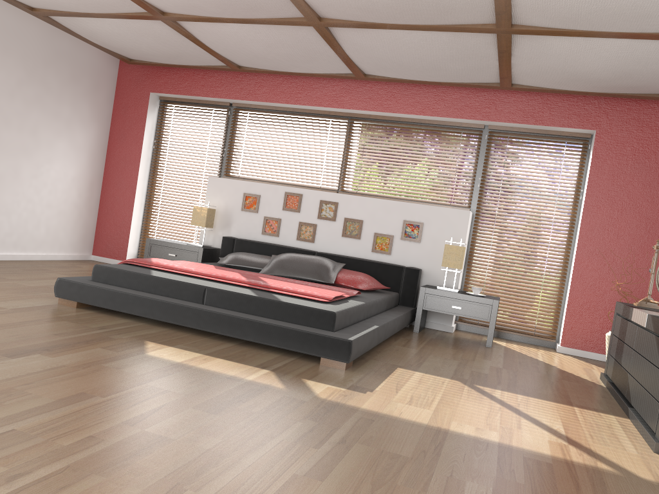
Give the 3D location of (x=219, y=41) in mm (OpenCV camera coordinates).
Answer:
(-1001, -1865, 5178)

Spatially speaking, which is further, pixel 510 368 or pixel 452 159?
pixel 452 159

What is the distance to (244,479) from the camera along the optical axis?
5.82 feet

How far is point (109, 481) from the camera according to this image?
5.35 feet

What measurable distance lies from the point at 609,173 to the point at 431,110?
5.83ft

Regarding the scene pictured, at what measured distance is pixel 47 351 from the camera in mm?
2822

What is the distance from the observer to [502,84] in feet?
17.1

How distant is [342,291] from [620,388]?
2.05 m

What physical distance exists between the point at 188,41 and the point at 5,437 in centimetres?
440

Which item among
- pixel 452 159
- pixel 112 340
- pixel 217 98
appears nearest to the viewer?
pixel 112 340

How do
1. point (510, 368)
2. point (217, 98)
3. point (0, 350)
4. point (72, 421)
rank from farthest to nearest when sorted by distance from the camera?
1. point (217, 98)
2. point (510, 368)
3. point (0, 350)
4. point (72, 421)

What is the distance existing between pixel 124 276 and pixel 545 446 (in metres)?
2.89

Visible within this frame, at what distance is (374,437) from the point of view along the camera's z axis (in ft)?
7.61

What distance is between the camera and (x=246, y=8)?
167 inches

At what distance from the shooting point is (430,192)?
5.99 metres

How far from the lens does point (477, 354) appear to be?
458 centimetres

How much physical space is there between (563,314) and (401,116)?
2565 millimetres

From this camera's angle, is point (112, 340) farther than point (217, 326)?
No

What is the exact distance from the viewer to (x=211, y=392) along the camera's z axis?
257cm

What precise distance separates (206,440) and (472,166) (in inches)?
179

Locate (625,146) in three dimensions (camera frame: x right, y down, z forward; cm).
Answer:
(271, -92, 522)

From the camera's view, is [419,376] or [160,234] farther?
[160,234]

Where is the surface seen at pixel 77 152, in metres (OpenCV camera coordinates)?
(-2.88, -1.08, 6.52)
